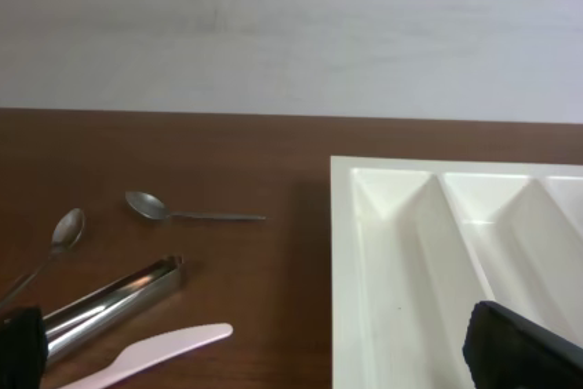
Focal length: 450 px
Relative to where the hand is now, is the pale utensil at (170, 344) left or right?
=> left
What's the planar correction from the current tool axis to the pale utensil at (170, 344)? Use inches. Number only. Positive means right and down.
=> [-2.3, 6.3]
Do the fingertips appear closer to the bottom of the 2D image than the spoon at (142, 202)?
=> yes
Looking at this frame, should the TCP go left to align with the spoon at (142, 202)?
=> yes
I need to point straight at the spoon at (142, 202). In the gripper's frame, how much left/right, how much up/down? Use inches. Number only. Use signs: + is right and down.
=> [-4.3, 5.5]
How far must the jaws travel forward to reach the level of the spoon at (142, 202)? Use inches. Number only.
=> 11.6
